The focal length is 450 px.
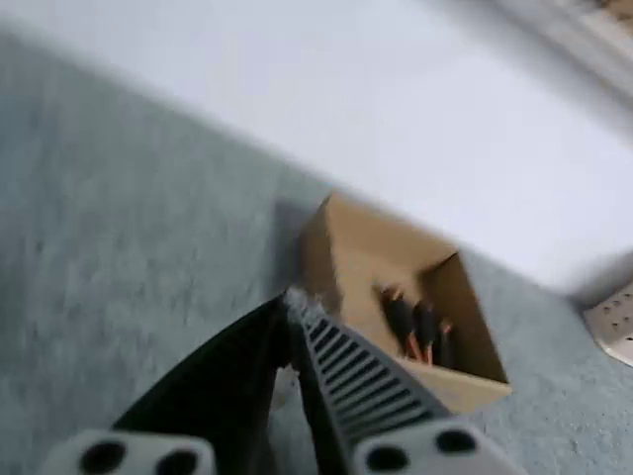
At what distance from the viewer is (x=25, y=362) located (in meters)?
0.23

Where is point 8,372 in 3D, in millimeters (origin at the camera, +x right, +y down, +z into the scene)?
(-153, 67, 222)

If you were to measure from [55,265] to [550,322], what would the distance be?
52.7cm

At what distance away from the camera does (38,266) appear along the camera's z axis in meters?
0.27

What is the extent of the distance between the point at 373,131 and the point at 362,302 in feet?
0.61

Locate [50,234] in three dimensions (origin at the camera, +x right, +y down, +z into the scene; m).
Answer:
(-0.172, -0.003, 0.289)

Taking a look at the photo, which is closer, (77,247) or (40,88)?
(77,247)

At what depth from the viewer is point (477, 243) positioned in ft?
1.87

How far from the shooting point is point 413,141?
476 millimetres

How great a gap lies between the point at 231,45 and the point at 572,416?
1.582 feet

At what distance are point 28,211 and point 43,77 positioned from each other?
0.17 metres

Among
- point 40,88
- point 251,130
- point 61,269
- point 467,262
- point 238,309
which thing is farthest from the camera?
point 467,262

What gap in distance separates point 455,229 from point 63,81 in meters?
0.45

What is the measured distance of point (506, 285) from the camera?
1.820 ft

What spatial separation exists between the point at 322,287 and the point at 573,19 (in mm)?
300

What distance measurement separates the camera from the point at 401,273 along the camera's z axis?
454mm

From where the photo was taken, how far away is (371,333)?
37.2 cm

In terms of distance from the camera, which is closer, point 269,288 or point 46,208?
point 46,208

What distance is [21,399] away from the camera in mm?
217

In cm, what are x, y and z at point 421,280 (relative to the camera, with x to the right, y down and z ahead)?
(10.9, 4.4, 46.3)

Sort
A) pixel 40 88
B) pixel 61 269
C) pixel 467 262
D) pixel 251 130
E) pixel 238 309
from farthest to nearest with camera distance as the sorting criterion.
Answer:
pixel 467 262 > pixel 251 130 > pixel 40 88 > pixel 238 309 > pixel 61 269

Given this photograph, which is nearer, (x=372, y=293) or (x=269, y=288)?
(x=269, y=288)

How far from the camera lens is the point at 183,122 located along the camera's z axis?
45.4 cm
